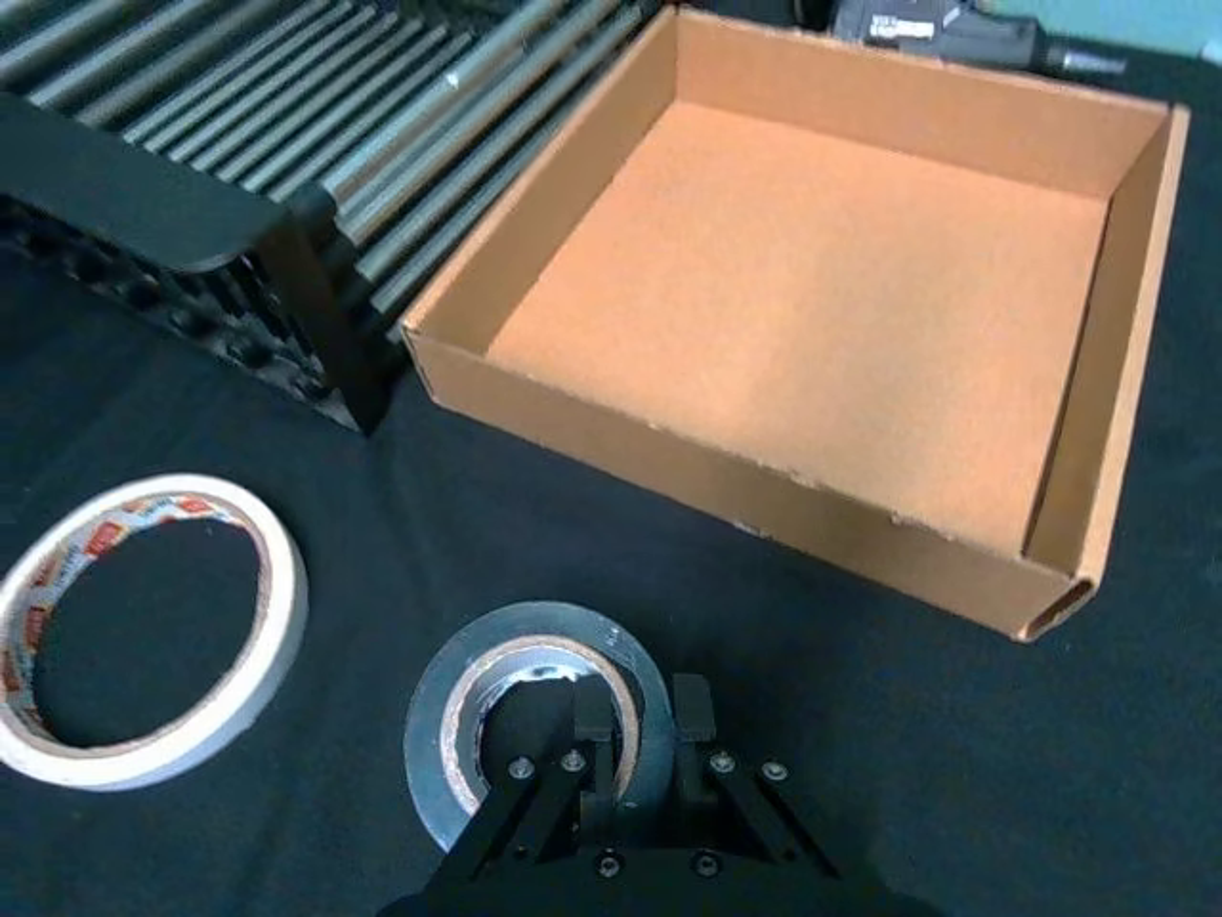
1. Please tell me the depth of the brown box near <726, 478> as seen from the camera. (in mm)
210 mm
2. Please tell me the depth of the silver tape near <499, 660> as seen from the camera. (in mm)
187 mm
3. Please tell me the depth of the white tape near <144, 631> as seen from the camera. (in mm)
224 mm
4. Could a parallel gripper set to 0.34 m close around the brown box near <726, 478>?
yep
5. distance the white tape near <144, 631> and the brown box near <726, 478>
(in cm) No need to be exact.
18 cm
